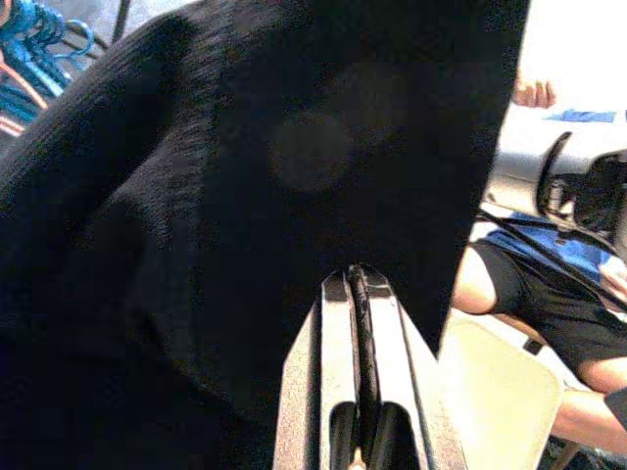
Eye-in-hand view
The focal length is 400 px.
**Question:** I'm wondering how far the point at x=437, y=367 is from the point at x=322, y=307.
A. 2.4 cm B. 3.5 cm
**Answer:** A

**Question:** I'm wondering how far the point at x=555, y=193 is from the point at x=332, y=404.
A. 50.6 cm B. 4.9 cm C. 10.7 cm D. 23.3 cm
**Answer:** D

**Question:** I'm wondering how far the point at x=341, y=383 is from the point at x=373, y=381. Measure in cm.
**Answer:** 0.6 cm

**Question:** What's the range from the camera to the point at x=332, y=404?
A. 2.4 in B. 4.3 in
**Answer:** A

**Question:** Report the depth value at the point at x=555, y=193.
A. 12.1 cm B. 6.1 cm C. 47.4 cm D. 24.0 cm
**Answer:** D

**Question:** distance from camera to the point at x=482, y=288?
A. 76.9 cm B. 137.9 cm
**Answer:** A

